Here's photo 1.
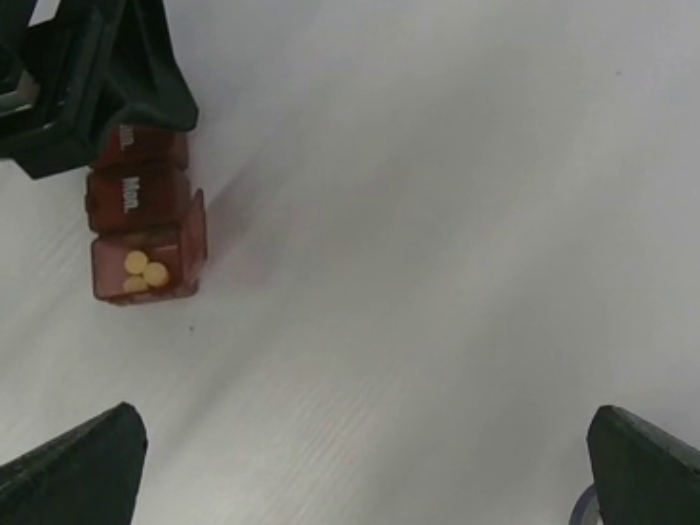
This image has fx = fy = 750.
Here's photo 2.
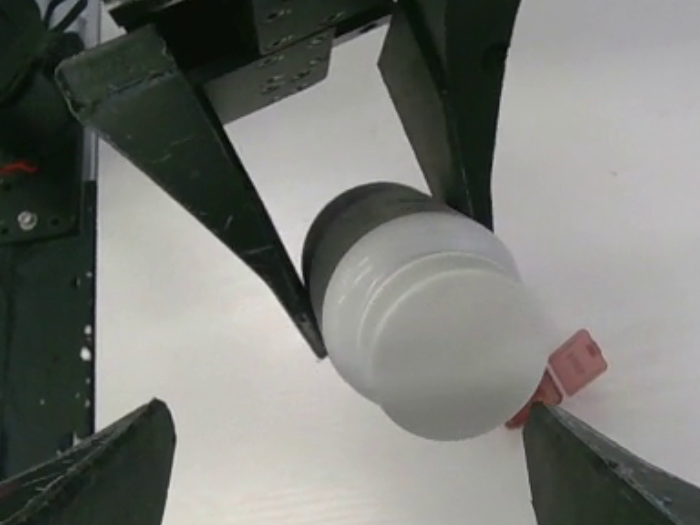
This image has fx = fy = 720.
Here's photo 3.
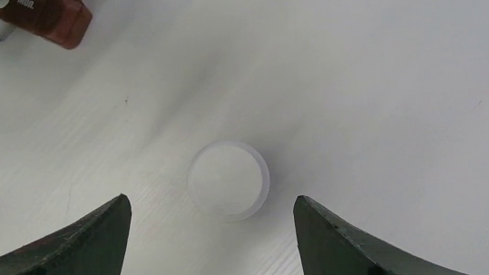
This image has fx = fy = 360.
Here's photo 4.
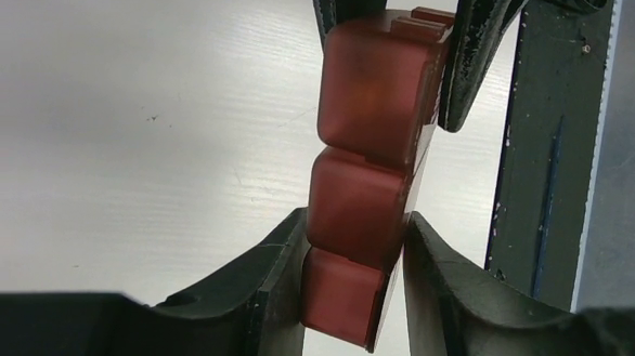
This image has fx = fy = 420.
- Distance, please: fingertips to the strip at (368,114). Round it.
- 7 cm
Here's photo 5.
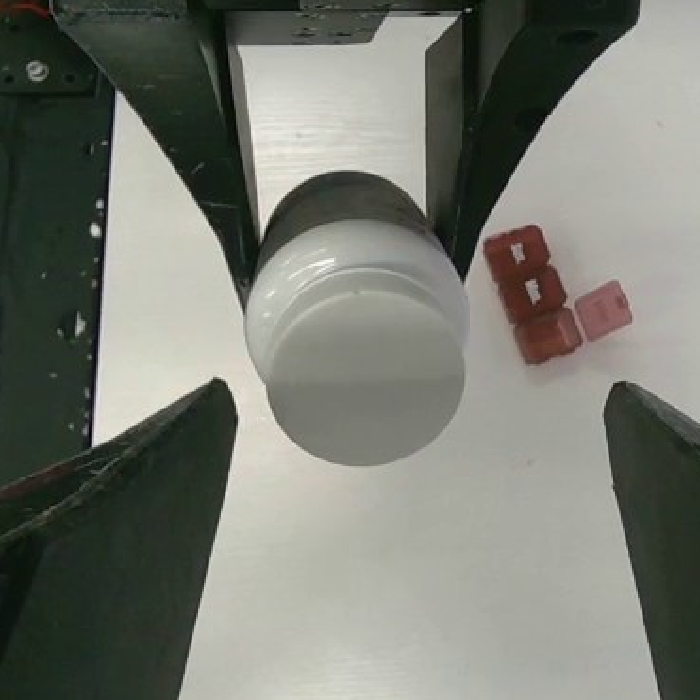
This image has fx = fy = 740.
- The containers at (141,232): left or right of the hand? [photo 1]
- Left
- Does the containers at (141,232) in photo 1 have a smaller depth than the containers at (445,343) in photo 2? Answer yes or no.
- No
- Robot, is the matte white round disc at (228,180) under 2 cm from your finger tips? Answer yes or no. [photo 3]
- No
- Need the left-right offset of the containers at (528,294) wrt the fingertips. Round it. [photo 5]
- Right: 6 cm
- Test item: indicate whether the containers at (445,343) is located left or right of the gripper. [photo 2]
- Right
